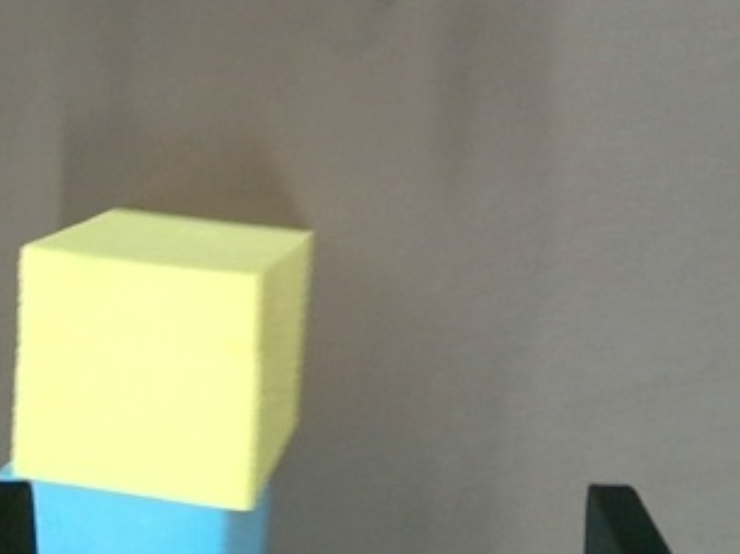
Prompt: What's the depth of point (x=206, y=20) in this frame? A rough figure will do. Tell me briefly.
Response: Somewhere near 268 millimetres.

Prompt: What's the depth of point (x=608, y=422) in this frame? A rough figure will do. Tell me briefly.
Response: Somewhere near 281 millimetres.

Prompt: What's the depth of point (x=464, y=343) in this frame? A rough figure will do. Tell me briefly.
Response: Somewhere near 281 millimetres.

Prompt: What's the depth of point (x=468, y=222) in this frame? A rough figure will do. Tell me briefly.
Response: Somewhere near 273 millimetres.

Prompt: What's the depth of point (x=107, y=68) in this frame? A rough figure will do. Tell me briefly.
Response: Somewhere near 274 millimetres.

